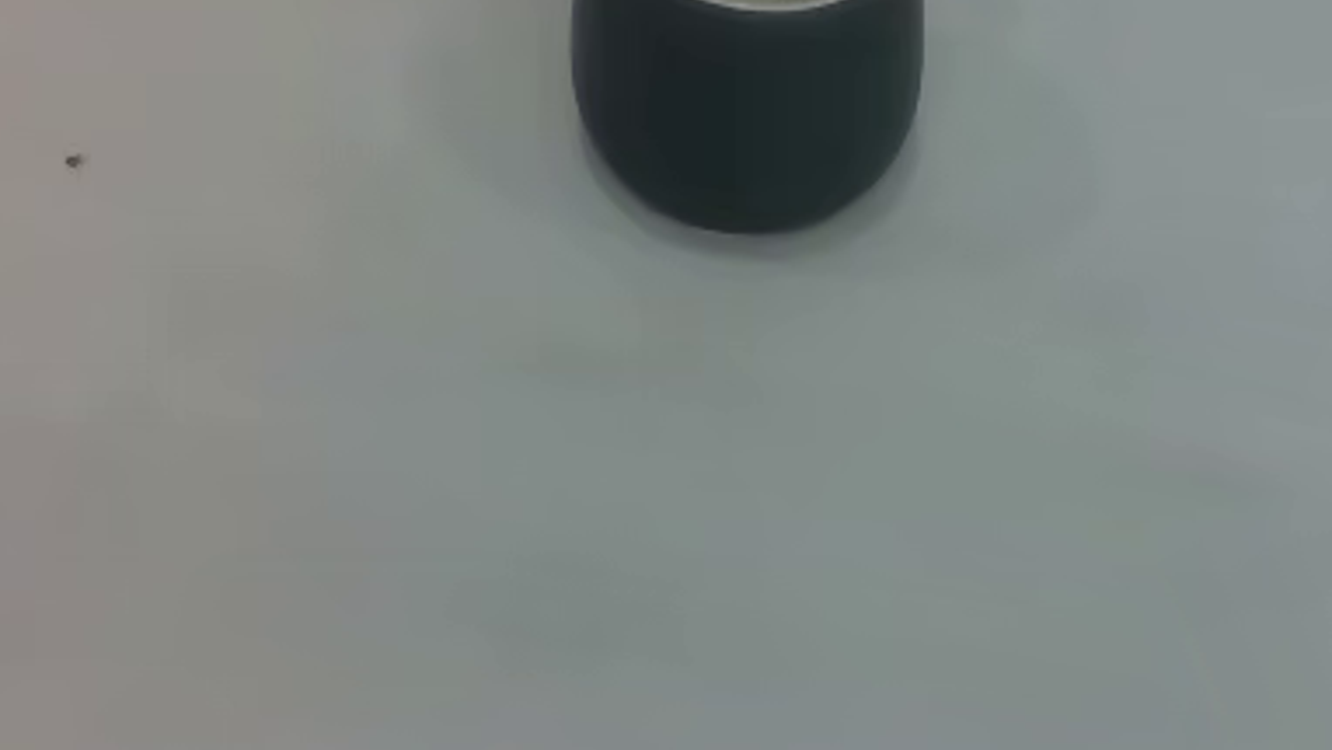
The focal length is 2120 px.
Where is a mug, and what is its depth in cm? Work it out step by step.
Location: (713, 12)
Edge pixels: (573, 3), (922, 3)
Apparent size = 922 - 573 = 349 px
True size: about 8.8 cm
Distance = focal length * true size / apparent size = 2120 * 8.8 / 349 = 53.5 cm
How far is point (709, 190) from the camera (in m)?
0.551
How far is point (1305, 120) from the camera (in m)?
0.604
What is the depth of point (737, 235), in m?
0.563
